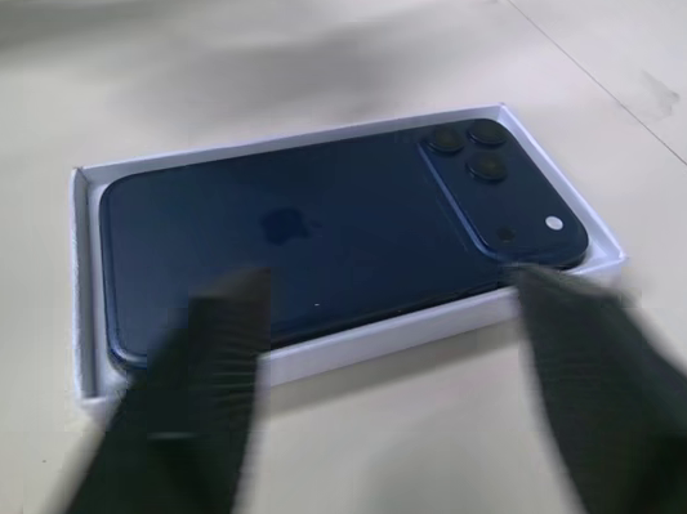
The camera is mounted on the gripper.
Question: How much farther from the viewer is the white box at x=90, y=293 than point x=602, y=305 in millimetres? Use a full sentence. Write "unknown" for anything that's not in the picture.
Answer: The white box at x=90, y=293 is farther from the camera than point x=602, y=305 by 80 mm.

